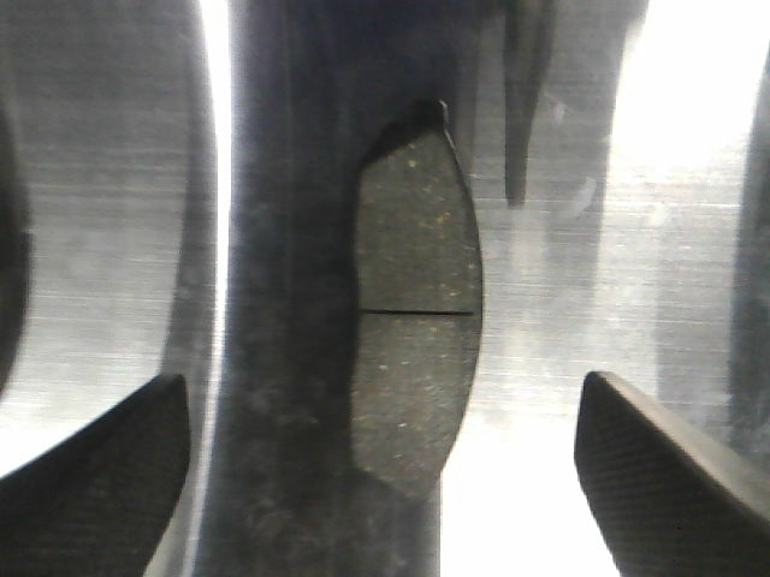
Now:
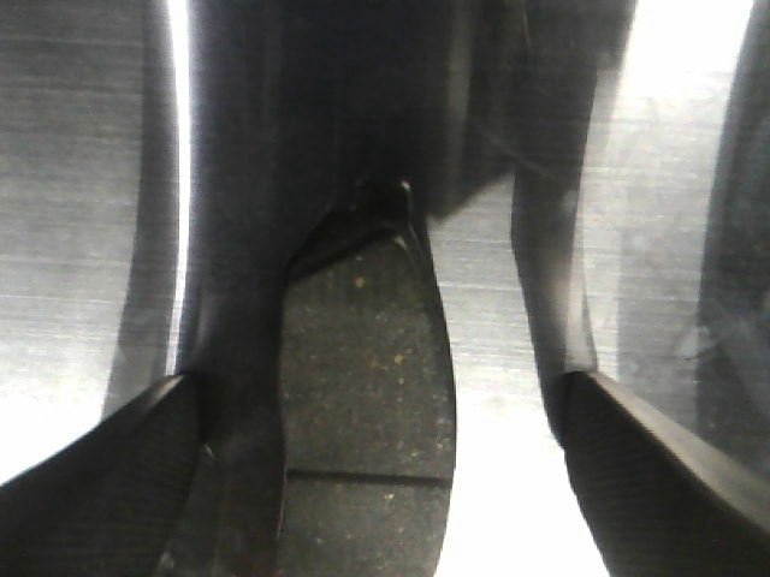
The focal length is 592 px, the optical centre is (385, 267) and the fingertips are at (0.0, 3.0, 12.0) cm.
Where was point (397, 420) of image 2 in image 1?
[439, 267]
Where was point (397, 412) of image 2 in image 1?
[439, 261]
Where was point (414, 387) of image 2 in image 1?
[451, 241]
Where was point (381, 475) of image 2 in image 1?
[429, 312]
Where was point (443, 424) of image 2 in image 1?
[473, 269]
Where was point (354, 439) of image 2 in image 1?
[408, 283]
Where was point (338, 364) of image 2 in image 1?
[397, 226]
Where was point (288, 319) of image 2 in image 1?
[362, 193]
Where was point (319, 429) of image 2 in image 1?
[383, 277]
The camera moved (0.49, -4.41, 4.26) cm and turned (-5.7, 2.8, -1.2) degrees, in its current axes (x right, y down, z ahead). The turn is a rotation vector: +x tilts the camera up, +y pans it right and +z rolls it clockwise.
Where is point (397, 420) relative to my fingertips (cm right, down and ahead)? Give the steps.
Match in image 1: (439, 267)
Lens distortion: small
With the camera's turn undone = (439, 267) rotated by (5.7, -2.8, 1.2) degrees = (411, 209)
Disparity in y = 209 − 420 = -211 px
Pixels from centre = 209 − 267 = -58 px
Depth = (focal length × move down − pixels from centre × move ahead) / disparity = (592 × (-4.41) − (-58) × 4.26) / (-211) = (-2610.72 − (-247.08)) / (-211) = -2363.64 / (-211) = 11.2 cm
Right of the camera = (x − centre x) × depth / focal length = (397 − 385) × 11.2 / 592 = 0.2 cm
Down from the camera = (y − centre y) × depth / focal length = (420 − 267) × 11.2 / 592 = 2.9 cm
Offset = (right, down, depth) − fingertips = (0.2, 2.9, 11.2) − (0.0, 3.0, 12.0) = (0.2, -0.1, -0.8) cm
If I closed now, would that point be between the fingertips? yes
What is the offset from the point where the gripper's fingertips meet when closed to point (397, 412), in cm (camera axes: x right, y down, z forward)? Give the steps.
Match in image 1: (439, 261)
Lens distortion: small
With the camera's turn undone = (439, 261) rotated by (5.7, -2.8, 1.2) degrees = (411, 203)
Disparity in y = 203 − 412 = -209 px
Pixels from centre = 203 − 267 = -64 px
Depth = (focal length × move down − pixels from centre × move ahead) / disparity = (592 × (-4.41) − (-64) × 4.26) / (-209) = (-2610.72 − (-272.64)) / (-209) = -2338.08 / (-209) = 11.2 cm
Right of the camera = (x − centre x) × depth / focal length = (397 − 385) × 11.2 / 592 = 0.2 cm
Down from the camera = (y − centre y) × depth / focal length = (412 − 267) × 11.2 / 592 = 2.7 cm
Offset = (right, down, depth) − fingertips = (0.2, 2.7, 11.2) − (0.0, 3.0, 12.0) = (0.2, -0.3, -0.8) cm
If I closed now, would that point be between the fingertips? yes
